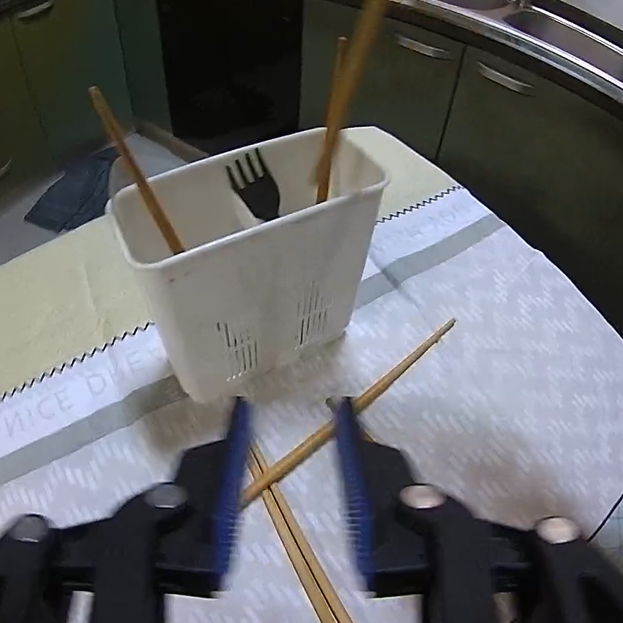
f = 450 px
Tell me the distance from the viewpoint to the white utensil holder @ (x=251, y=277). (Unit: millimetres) 226 mm
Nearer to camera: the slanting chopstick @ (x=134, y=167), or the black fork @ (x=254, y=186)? the slanting chopstick
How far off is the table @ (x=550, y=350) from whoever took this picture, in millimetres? 350 mm
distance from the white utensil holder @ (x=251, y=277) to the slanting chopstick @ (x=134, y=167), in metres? 0.080 m
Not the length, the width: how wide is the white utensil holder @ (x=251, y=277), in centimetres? 13.4 cm
